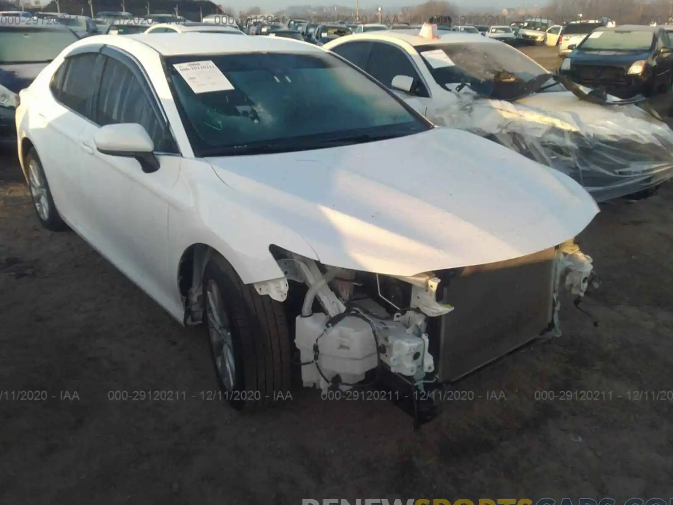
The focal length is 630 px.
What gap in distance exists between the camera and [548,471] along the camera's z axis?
9.02 feet

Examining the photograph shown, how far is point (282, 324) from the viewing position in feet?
9.08

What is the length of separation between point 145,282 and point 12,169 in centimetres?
473

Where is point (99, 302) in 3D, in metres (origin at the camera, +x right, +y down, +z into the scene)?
(-1.56, 0.33, 4.13)

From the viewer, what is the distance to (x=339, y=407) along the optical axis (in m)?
3.13

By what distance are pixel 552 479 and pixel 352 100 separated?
7.59ft

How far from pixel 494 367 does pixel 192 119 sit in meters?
1.92

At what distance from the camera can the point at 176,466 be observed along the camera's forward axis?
272 cm

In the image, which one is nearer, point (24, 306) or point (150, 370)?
point (150, 370)

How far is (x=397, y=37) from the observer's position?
21.7ft

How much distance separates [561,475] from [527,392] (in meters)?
0.61

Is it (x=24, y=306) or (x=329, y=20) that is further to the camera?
(x=329, y=20)

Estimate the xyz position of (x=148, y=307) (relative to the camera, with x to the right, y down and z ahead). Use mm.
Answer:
(-1219, 359, 4073)

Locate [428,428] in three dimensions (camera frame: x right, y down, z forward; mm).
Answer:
(430, 821, 3006)

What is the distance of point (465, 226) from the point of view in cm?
265

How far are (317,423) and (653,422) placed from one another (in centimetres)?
159

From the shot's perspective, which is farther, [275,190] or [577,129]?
[577,129]

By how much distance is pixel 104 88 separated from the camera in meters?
3.94

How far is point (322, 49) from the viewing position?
455 cm

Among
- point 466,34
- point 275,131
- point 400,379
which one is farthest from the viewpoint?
point 466,34

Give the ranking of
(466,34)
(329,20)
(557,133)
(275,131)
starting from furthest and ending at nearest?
(329,20)
(466,34)
(557,133)
(275,131)

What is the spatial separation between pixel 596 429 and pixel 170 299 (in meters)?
2.18

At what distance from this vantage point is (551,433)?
9.80 ft
